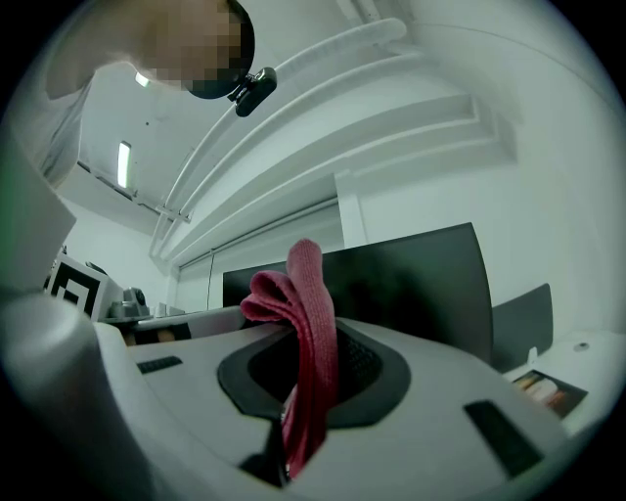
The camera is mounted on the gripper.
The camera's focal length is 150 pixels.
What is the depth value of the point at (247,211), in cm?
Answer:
The z-distance from the camera to the point at (247,211) is 110.9 centimeters.
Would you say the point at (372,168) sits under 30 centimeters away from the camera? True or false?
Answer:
False.
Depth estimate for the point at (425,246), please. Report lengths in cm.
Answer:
Relative to the camera, the point at (425,246) sits at a depth of 21.8 centimeters.
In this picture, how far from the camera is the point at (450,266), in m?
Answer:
Looking through the camera, the point at (450,266) is about 0.193 meters away.
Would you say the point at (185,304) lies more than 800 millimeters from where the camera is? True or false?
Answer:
True.
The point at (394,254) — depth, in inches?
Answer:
From the viewpoint of this photo, the point at (394,254) is 9.3 inches away.
